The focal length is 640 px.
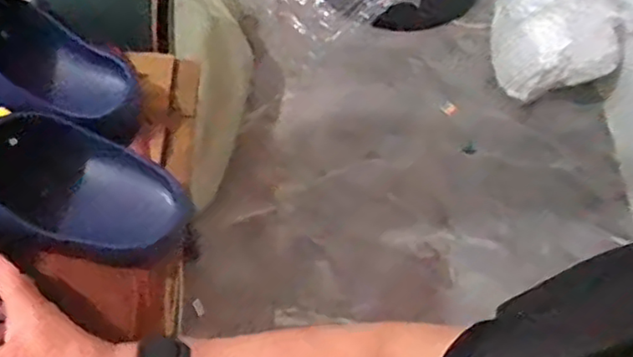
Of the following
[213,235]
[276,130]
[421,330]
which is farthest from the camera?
[276,130]

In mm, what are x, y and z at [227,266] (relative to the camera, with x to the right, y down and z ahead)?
(-149, 146, 1045)

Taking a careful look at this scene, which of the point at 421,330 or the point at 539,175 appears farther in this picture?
the point at 539,175

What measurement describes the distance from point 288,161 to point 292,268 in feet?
0.646

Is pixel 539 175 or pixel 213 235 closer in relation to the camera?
pixel 213 235

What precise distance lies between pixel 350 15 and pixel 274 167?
0.332m

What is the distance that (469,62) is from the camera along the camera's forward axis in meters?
1.201

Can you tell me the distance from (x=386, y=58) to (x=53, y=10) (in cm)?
73.7

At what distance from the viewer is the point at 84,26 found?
1.980 feet

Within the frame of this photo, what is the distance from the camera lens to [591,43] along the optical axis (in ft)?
3.801

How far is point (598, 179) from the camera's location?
116.7cm

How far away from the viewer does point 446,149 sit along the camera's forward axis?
122.6cm

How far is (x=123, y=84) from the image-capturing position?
54.9 centimetres

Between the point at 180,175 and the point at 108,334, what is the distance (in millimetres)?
163

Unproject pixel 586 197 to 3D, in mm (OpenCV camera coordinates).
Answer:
(458, 35, 1171)

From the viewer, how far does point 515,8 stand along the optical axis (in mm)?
1154

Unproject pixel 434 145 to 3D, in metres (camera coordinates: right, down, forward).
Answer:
(0.214, -0.061, 1.225)

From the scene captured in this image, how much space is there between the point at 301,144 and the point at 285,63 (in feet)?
0.535

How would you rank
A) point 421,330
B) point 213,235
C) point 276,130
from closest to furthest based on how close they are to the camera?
point 421,330, point 213,235, point 276,130

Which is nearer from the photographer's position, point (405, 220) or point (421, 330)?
point (421, 330)

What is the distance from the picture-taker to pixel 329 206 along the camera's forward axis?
1124 mm

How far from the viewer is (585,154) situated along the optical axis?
1.185m

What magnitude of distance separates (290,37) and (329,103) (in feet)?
0.481
